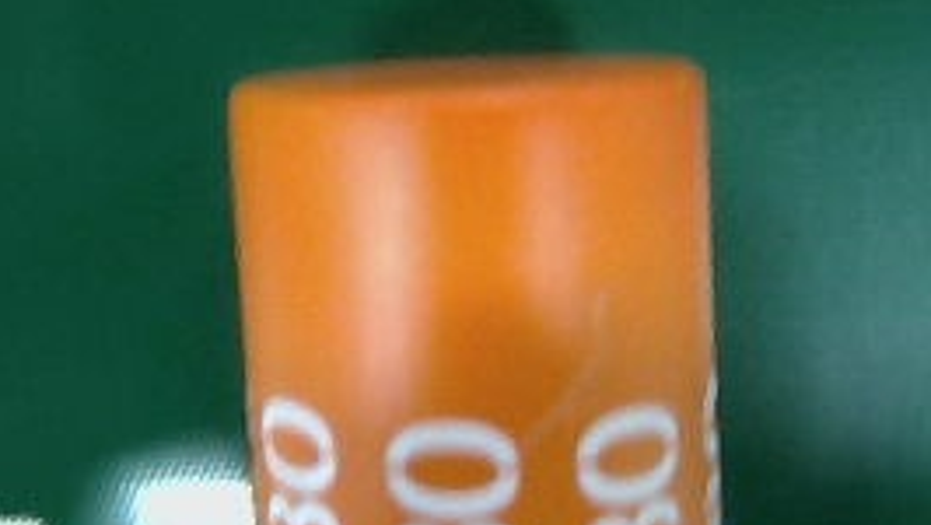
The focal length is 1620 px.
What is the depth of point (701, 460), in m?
0.152
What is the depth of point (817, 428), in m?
0.180
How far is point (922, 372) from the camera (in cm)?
17.9
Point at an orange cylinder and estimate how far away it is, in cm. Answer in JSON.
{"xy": [470, 236], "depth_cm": 13.9}
